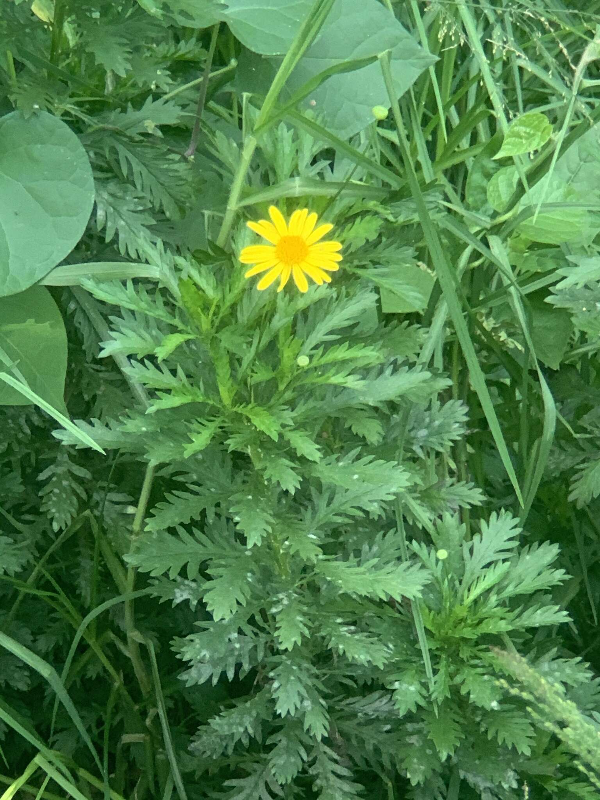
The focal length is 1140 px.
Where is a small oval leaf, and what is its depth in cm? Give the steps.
Position in the image: (525, 134)
Edge pixels: (494, 158), (546, 118)
Apparent size = sqrt((546 - 494)^2 + (158 - 118)^2) = 66 px
Actual size: about 3.9 cm
Depth = focal length * actual size / apparent size = 1140 * 3.9 / 66 = 67.4 cm
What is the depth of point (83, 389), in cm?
69.3
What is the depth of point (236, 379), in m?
0.601
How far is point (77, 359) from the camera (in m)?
0.698
